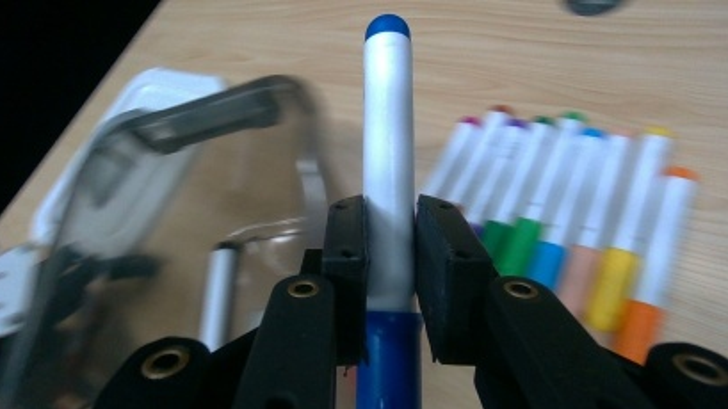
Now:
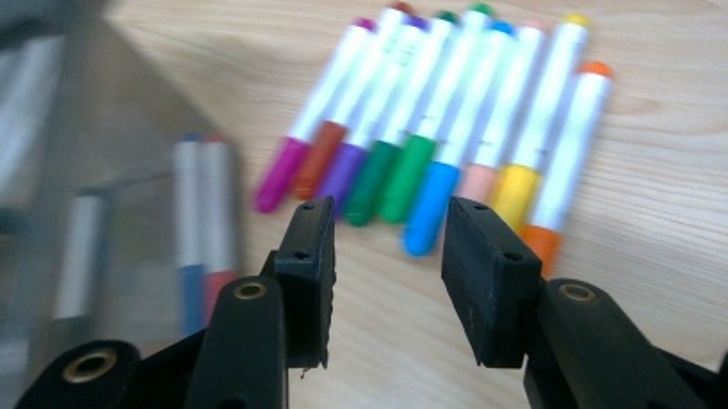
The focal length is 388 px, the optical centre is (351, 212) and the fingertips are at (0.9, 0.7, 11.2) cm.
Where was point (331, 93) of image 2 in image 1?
[445, 176]
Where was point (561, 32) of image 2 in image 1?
[647, 140]
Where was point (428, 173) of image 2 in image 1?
[537, 251]
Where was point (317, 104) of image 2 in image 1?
[435, 184]
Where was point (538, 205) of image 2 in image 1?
[639, 284]
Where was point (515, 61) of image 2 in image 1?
[608, 161]
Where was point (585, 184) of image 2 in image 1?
[679, 268]
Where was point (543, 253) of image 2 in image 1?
[643, 324]
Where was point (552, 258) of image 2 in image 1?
[651, 329]
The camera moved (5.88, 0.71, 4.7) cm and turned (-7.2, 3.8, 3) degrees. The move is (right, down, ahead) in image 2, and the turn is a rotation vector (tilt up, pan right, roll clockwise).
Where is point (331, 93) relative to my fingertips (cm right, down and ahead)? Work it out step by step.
Match in image 1: (445, 176)
Lens distortion: small
Without the rotation = (445, 176) rotated by (7.2, -3.8, -3) degrees = (416, 123)
Parallax in x = 416 - 331 = 85 px
Pixels from centre = 416 - 351 = 65 px
Depth = (focal length × move right - pixels from centre × move ahead) / parallax = (388 × 5.88 - 65 × 4.7) / 85 = (2281.44 - 305.5) / 85 = 1975.94 / 85 = 23.2 cm
Right of the camera = (x - centre x) × depth / focal length = (331 - 351) × 23.2 / 388 = -1.2 cm
Down from the camera = (y - centre y) × depth / focal length = (93 - 212) × 23.2 / 388 = -7.1 cm
From the fingertips = (right, down, depth) - fingertips = (-1.2, -7.1, 23.2) - (0.9, 0.7, 11.2) = (-2.1, -7.8, 12.0) cm
If I closed now, would that point be between the fingertips? no
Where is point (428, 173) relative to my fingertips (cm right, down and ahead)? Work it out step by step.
Match in image 1: (537, 251)
Lens distortion: small
Without the rotation = (537, 251) rotated by (7.2, -3.8, -3) degrees = (506, 193)
Parallax in x = 506 - 428 = 78 px
Pixels from centre = 506 - 351 = 155 px
Depth = (focal length × move right - pixels from centre × move ahead) / parallax = (388 × 5.88 - 155 × 4.7) / 78 = (2281.44 - 728.5) / 78 = 1552.94 / 78 = 19.9 cm
Right of the camera = (x - centre x) × depth / focal length = (428 - 351) × 19.9 / 388 = 3.9 cm
Down from the camera = (y - centre y) × depth / focal length = (173 - 212) × 19.9 / 388 = -2.0 cm
From the fingertips = (right, down, depth) - fingertips = (3.9, -2.0, 19.9) - (0.9, 0.7, 11.2) = (3.0, -2.7, 8.7) cm
If I closed now, would that point be between the fingertips? no
